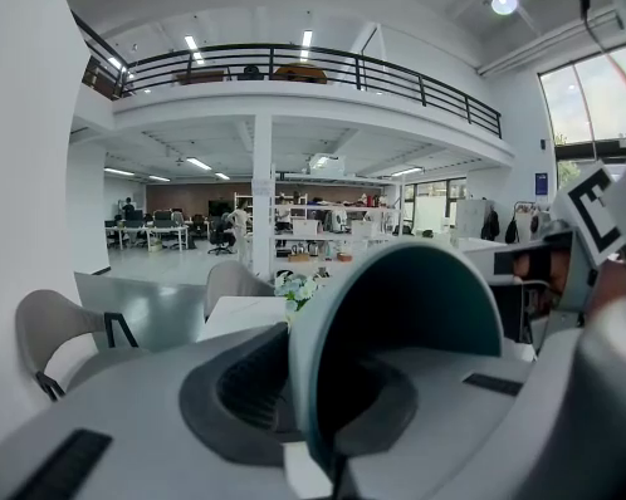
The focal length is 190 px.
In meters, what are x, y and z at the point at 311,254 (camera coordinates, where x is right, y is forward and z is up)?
(-0.029, 3.105, -0.074)

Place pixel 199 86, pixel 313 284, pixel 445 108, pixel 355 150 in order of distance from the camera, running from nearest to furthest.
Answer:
pixel 313 284, pixel 199 86, pixel 445 108, pixel 355 150

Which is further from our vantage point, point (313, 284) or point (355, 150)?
point (355, 150)

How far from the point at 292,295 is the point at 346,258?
2.33 meters

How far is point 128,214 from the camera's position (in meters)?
4.20

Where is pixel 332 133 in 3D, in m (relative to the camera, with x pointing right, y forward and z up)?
(0.418, 3.207, 2.189)

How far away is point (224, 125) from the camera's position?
2618 millimetres

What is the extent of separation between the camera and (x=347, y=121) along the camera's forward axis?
2.24 meters

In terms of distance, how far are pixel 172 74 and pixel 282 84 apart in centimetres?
196.9

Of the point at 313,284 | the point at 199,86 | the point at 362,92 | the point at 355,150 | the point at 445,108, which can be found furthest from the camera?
the point at 355,150

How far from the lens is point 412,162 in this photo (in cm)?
471.2

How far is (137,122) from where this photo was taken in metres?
1.63

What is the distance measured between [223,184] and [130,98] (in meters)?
4.31

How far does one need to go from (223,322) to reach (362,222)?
2404 millimetres

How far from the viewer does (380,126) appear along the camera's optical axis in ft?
7.64

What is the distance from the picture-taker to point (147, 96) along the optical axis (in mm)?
1500

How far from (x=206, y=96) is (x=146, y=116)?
97.2cm

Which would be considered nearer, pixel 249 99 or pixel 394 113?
pixel 249 99

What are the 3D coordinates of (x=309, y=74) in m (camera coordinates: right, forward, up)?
(0.034, 2.276, 2.755)

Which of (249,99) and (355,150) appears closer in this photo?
(249,99)

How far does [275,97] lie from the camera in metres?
1.97

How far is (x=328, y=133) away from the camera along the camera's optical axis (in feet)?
10.59

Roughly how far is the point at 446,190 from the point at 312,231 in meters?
5.21
